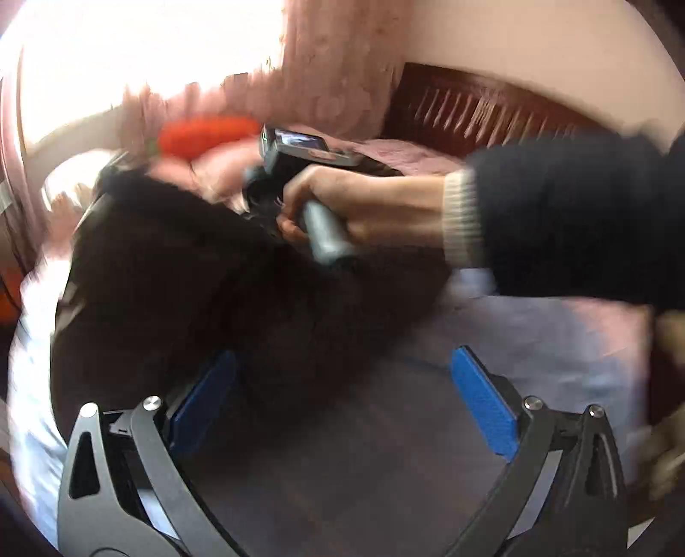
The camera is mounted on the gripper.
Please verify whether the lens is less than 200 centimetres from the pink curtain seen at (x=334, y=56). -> Yes.
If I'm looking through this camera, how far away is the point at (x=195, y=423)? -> Somewhere near 6.9 centimetres.
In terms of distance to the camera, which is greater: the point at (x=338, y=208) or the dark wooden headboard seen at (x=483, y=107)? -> The dark wooden headboard seen at (x=483, y=107) is more distant.
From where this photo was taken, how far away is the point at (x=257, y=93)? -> About 102.1 centimetres from the camera.
